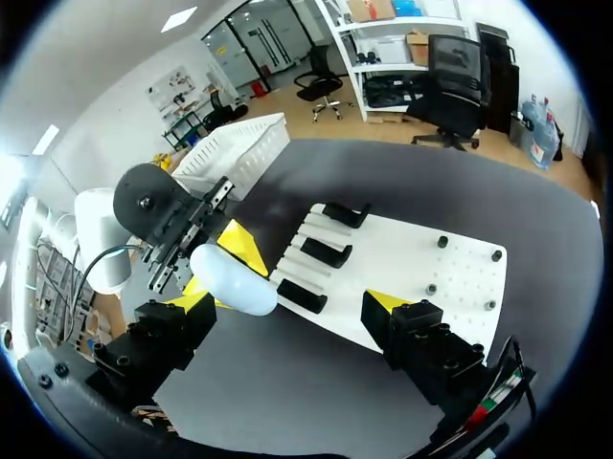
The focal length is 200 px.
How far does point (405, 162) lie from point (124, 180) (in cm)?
38.6

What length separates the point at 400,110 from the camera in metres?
1.46

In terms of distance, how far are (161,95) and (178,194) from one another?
15.085 ft

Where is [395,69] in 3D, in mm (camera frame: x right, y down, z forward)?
(795, -1224, 1117)

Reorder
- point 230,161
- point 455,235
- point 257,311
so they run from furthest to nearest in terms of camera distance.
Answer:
point 230,161, point 455,235, point 257,311

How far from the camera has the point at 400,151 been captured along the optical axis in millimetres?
320

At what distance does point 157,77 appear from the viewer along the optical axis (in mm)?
2628

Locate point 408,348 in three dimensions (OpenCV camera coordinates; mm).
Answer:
(43, 48, 57)

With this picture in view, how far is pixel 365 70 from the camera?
1288mm

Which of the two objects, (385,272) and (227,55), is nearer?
(385,272)

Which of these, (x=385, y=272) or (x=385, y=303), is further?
(x=385, y=272)

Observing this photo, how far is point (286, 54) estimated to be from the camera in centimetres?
290.5

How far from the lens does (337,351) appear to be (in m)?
0.19

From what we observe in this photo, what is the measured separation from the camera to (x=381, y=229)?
0.809ft

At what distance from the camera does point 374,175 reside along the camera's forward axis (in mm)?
313

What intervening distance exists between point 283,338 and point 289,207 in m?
0.21

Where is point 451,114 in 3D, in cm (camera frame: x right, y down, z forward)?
(93.2, -64.9, 80.4)

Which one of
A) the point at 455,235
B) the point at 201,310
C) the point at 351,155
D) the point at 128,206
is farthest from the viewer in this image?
the point at 351,155

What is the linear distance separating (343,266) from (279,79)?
452.2 cm

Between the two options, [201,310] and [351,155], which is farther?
[351,155]

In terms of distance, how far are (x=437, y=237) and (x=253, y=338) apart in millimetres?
268

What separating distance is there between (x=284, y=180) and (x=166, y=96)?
4498 mm

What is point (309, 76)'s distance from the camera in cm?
190.9
